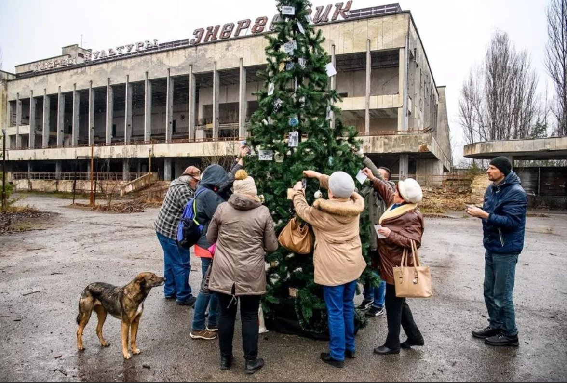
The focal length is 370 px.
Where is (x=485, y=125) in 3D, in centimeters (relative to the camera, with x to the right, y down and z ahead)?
(2048, -664, 3772)

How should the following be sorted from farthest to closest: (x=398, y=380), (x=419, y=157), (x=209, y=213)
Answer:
(x=419, y=157) → (x=209, y=213) → (x=398, y=380)

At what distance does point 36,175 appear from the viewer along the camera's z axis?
53.0m

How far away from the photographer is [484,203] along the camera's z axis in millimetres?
4594

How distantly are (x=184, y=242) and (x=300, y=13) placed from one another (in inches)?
125

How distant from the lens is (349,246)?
12.2ft

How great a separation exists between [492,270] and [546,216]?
1969cm

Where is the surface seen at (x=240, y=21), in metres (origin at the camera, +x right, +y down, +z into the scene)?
(-4.43, -17.44, 38.28)

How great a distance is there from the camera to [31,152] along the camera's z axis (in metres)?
49.6

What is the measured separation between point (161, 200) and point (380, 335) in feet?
84.4

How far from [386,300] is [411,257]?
0.54 meters

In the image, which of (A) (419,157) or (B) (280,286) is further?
(A) (419,157)

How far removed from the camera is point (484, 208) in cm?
454

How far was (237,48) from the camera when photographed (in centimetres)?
3762

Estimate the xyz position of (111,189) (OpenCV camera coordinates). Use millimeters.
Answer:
(-17032, -191, 36812)

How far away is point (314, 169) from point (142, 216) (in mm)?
16494

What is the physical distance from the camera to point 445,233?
45.0 ft

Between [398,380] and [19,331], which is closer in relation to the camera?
[398,380]

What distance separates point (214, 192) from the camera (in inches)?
174

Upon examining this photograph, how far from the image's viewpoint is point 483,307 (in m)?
5.57

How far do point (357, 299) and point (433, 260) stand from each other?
12.8ft

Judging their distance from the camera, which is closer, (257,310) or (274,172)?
(257,310)

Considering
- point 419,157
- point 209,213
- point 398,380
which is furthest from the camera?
point 419,157
